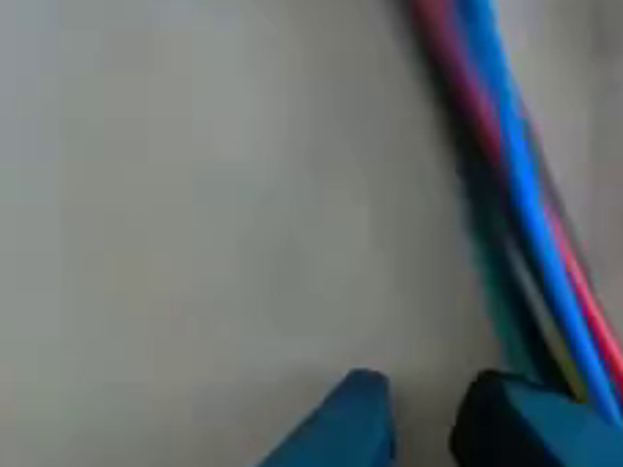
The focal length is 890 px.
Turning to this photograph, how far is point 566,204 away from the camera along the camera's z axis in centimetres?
10.3

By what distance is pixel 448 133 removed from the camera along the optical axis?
10.6 cm

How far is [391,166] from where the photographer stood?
0.346 ft

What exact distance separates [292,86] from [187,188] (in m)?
0.017

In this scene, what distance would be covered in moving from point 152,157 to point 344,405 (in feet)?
0.126

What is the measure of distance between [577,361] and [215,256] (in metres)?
0.043

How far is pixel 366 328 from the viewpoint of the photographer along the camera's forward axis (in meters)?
0.103

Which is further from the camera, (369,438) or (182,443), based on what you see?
(182,443)

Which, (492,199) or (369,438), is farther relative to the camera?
(492,199)

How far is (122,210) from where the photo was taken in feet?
0.354

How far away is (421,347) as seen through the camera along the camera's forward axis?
0.102 m

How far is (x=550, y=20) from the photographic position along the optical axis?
0.348ft

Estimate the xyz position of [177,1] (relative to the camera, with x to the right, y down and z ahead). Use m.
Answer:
(-0.016, -0.028, 0.111)

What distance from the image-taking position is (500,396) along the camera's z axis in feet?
0.313

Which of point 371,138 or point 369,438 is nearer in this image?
point 369,438

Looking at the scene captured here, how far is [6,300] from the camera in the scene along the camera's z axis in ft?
0.354

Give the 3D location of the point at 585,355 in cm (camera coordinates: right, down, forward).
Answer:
(3.1, 1.4, 9.8)

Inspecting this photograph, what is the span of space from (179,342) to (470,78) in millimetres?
46

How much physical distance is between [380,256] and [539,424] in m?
0.028

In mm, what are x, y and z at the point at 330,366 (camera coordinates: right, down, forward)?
(2, 15, 103)
